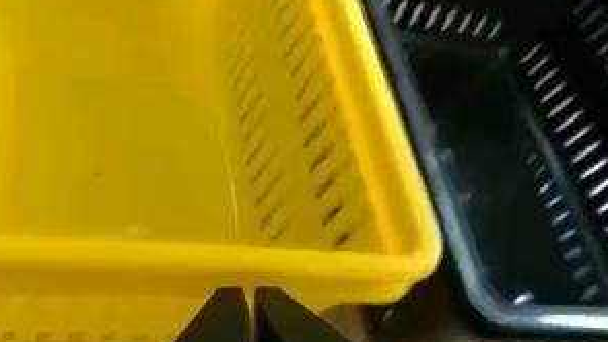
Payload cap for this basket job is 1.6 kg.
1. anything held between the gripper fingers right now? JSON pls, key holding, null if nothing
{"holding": null}
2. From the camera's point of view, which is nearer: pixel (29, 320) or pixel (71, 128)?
Pixel (29, 320).
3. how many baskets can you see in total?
There are two baskets in view.
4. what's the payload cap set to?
1.6 kg
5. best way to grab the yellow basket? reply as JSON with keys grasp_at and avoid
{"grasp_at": "top rim", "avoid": "poking fingertips into the side slots"}
